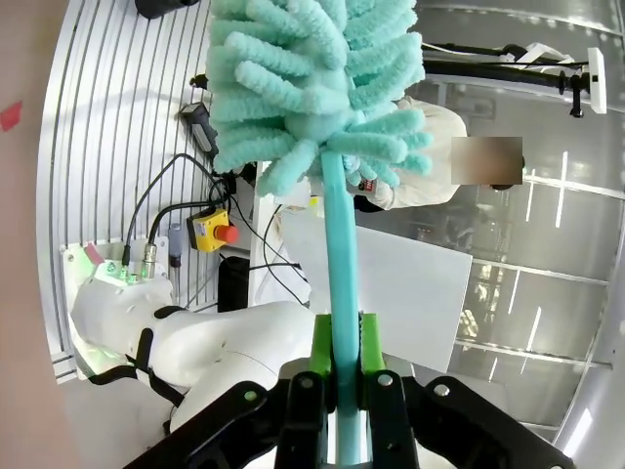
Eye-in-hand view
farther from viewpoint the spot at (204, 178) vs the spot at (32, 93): the spot at (204, 178)
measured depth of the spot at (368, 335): 125 millimeters
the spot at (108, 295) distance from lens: 483 millimeters
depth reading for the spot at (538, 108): 2001 millimeters
